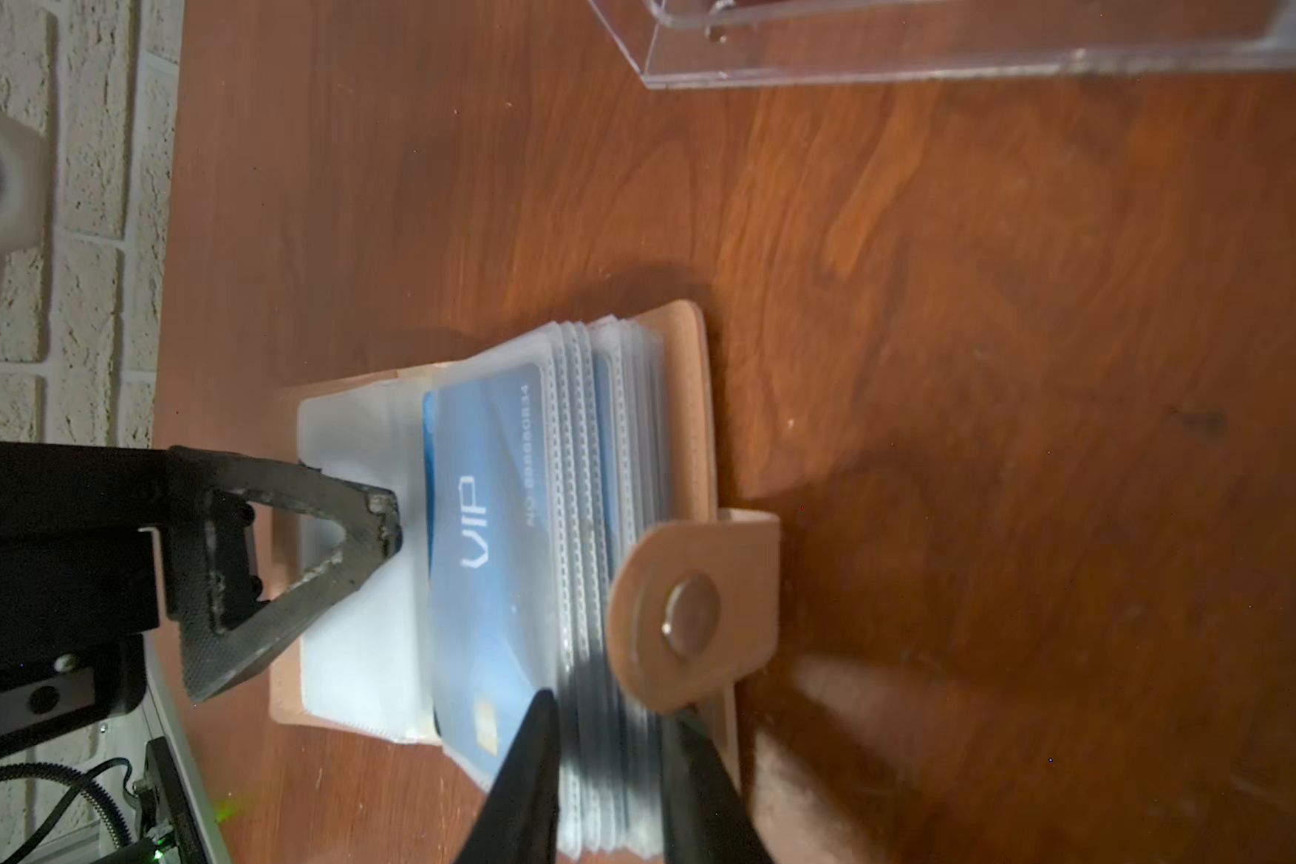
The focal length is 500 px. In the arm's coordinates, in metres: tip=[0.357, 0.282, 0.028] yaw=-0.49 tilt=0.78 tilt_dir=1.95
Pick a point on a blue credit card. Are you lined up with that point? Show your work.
Blue credit card: pixel (482, 539)
Spot straight below the gripper: (617, 719)
Offset right in the image ≈ -0.030 m
Offset up in the image ≈ 0.029 m
Image right, in the arm's axes = (cos(yaw), sin(yaw)) = (cos(-0.49), sin(-0.49)) = (0.882, -0.471)
Image up, in the arm's axes = (-sin(yaw), cos(yaw)) = (0.471, 0.882)
Move = offset right · image right + offset up · image up = -0.030 · (0.882, -0.471) + 0.029 · (0.471, 0.882) = (-0.013, 0.040) m
New position = tip + move = (0.357, 0.282) + (-0.013, 0.040) = (0.344, 0.322) m
Distance to move = √((-0.013)² + 0.040²) = 0.042 m
Lined up (within 0.02 m)? 0.042 ≥ 0.02, so no
